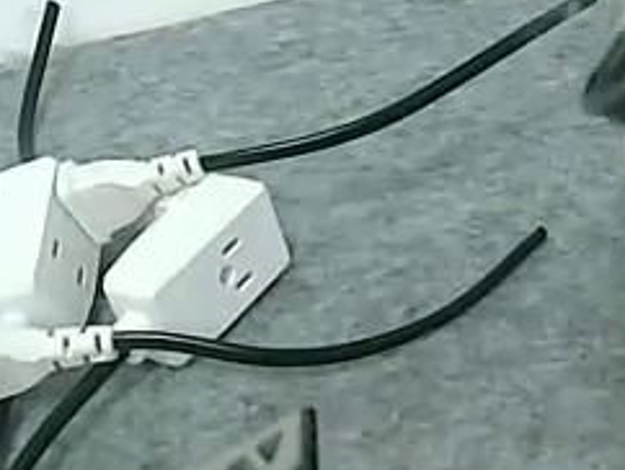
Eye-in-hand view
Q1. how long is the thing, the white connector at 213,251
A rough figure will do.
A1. Roughly 5 cm.

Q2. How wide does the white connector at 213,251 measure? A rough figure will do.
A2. Roughly 3 cm.

